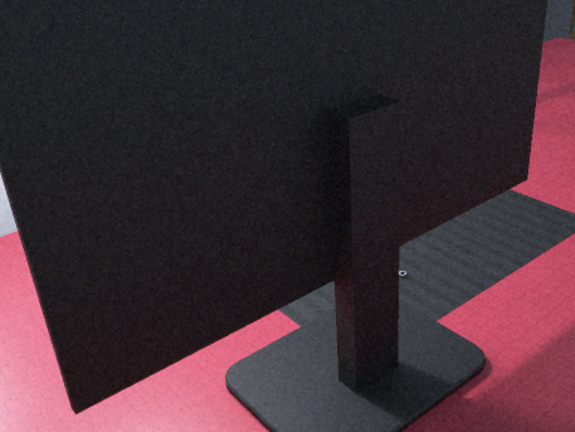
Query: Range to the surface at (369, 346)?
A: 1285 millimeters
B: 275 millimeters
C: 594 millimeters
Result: C
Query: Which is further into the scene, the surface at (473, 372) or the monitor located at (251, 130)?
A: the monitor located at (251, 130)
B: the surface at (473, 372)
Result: B
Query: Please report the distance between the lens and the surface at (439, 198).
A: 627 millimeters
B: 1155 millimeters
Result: A
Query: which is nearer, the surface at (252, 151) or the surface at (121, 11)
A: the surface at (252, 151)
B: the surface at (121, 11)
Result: B
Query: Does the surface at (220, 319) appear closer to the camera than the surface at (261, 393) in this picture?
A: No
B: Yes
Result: B
